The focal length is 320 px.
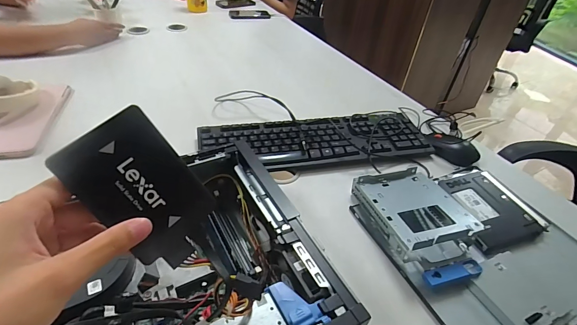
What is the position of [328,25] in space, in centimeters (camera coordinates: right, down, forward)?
(30.0, -103.0, 240.9)

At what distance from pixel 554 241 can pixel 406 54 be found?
1603mm

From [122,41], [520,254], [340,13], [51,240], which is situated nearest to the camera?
[51,240]

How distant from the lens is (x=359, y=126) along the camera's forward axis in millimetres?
660

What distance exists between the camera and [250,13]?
1.31 meters

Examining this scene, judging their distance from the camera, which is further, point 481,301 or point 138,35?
point 138,35

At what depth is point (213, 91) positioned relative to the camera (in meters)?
0.78

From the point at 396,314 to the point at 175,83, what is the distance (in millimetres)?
698

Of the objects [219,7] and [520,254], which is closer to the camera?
[520,254]

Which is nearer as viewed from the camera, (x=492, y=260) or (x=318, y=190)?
(x=492, y=260)

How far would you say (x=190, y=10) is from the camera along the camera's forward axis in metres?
1.23

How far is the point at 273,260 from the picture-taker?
1.266 ft

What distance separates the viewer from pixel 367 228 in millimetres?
485

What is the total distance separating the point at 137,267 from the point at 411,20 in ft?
6.36

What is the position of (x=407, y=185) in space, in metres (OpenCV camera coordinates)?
(0.192, 0.037, 0.515)

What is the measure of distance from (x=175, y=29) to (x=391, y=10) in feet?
4.59

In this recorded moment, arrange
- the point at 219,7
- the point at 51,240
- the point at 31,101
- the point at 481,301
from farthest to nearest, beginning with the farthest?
the point at 219,7, the point at 31,101, the point at 481,301, the point at 51,240

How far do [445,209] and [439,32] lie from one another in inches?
71.94

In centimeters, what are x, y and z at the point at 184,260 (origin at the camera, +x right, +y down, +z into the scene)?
(-8.2, 7.7, 25.2)

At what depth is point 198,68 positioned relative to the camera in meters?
0.86

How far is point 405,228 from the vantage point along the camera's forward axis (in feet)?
1.41

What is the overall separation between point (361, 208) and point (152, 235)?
34.8cm

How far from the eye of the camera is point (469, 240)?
1.465ft
